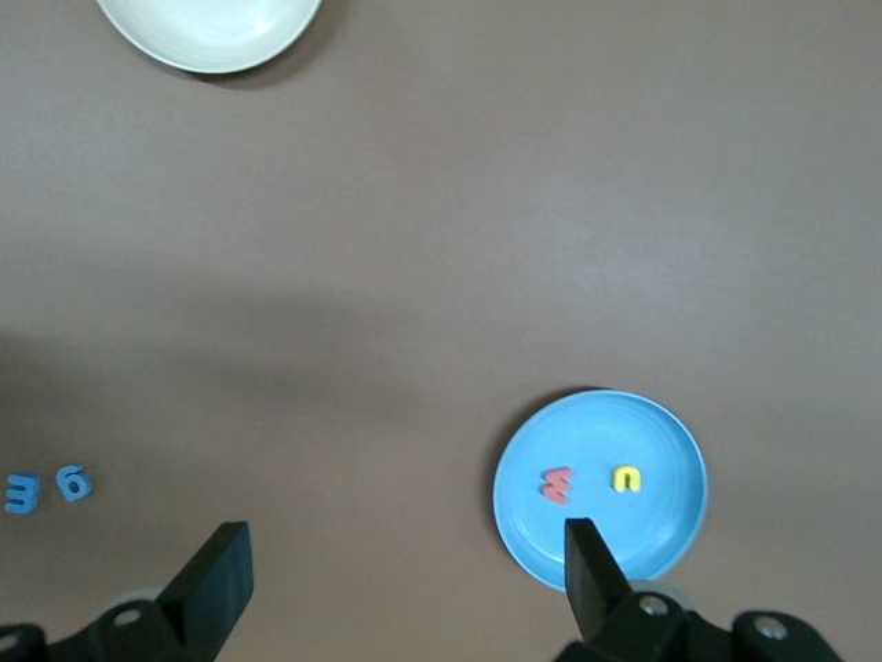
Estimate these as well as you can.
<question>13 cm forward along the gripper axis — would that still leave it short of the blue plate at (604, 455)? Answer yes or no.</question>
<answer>yes</answer>
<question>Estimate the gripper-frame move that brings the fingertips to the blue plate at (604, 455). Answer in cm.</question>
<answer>16.5 to the right, 9.4 down, 32.8 forward</answer>
